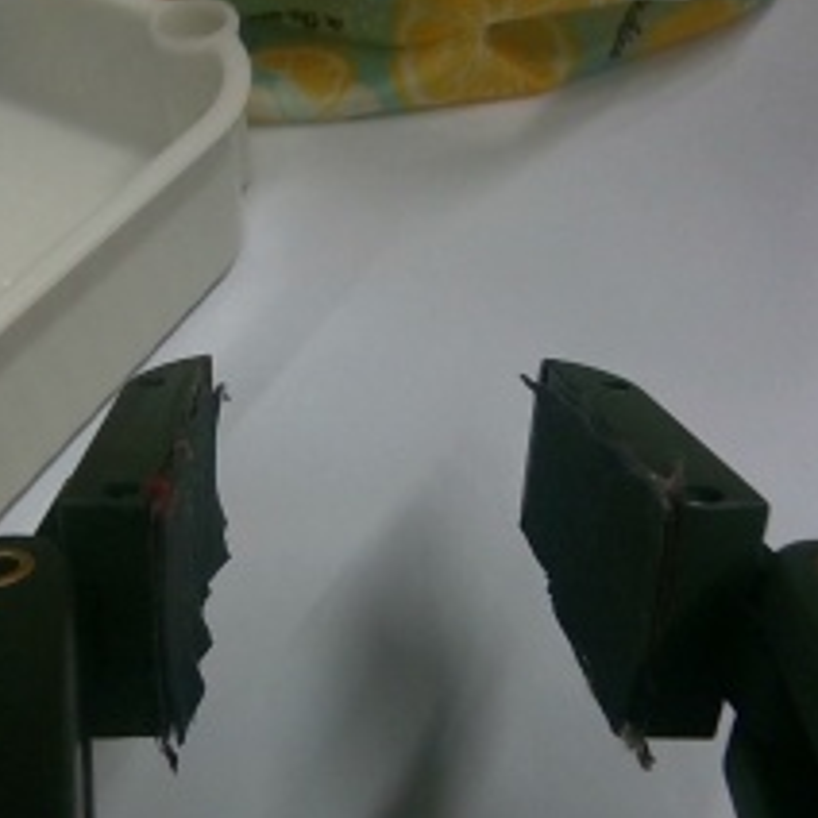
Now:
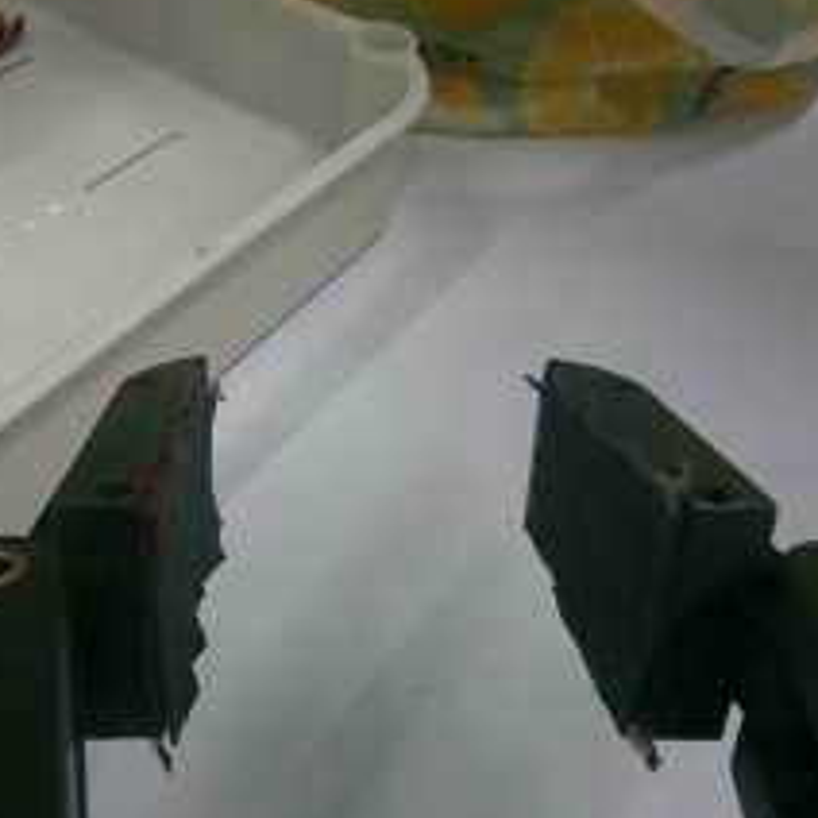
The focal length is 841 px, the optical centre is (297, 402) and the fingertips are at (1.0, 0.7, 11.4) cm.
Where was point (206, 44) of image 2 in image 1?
[0, 46]
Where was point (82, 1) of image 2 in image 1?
out of view
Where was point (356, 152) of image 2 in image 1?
[178, 162]
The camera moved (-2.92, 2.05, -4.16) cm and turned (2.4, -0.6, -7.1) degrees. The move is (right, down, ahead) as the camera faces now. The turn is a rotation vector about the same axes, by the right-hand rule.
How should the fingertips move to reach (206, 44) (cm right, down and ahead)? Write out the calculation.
Match in image 1: (0, 46)
Lens distortion: small
With the camera's turn undone = (0, 46) rotated by (-2.4, 0.6, 7.1) degrees = (58, 55)
Disparity in x = 58 − 206 = -148 px
Pixels from centre = 58 − 297 = -239 px
Depth = (focal length × move right − pixels from centre × move ahead) ÷ disparity = (841 × (-2.92) − (-239) × (-4.16)) ÷ (-148) = (-2455.72 − 994.24) ÷ (-148) = -3449.96 ÷ (-148) = 23.3 cm
Right of the camera = (x − centre x) × depth ÷ focal length = (206 − 297) × 23.3 ÷ 841 = -2.5 cm
Down from the camera = (y − centre y) × depth ÷ focal length = (44 − 402) × 23.3 ÷ 841 = -9.9 cm
From the fingertips = (right, down, depth) − fingertips = (-2.5, -9.9, 23.3) − (1.0, 0.7, 11.4) = (-3.5, -10.6, 11.9) cm
Is that point where the fingertips would close? no
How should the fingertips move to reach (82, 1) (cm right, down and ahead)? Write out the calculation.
Match in image 1: out of view, so can't triangulate
Estimated depth ≈ 25.8 cm
Right of the camera = (x − centre x) × depth ÷ focal length = (82 − 297) × 25.8 ÷ 841 = -6.6 cm
Down from the camera = (y − centre y) × depth ÷ focal length = (1 − 402) × 25.8 ÷ 841 = -12.3 cm
From the fingertips = (right, down, depth) − fingertips = (-6.6, -12.3, 25.8) − (1.0, 0.7, 11.4) = (-7.6, -13.0, 14.4) cm
Is that point where the fingertips would close? no
